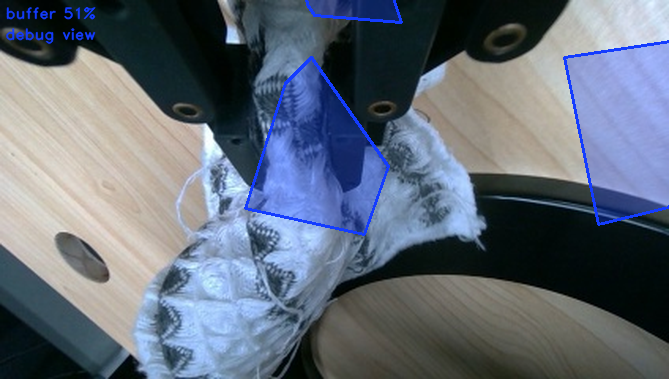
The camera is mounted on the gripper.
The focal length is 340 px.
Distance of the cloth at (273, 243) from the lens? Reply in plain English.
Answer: Around 8.8 centimetres.
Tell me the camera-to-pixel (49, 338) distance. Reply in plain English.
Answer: The depth is 122.9 centimetres.
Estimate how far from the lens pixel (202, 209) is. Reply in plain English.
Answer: Roughly 18.3 centimetres from the viewpoint.
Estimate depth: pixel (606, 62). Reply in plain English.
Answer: Roughly 9.4 centimetres.
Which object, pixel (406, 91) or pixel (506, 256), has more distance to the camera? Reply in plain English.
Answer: That would be pixel (506, 256).
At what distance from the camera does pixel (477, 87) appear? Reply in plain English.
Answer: Pixel (477, 87) sits about 10.9 centimetres away.
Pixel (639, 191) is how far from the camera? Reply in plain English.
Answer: Maybe 10.9 centimetres.
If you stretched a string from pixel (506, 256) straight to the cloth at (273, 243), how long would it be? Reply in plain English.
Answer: Around 9.0 centimetres.
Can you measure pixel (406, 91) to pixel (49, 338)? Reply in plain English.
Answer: 166.0 centimetres
